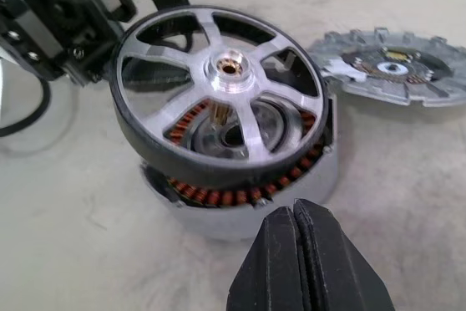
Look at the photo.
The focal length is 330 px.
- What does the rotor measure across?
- 83 millimetres
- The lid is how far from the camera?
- 171 millimetres
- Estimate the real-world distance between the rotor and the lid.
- 106 millimetres
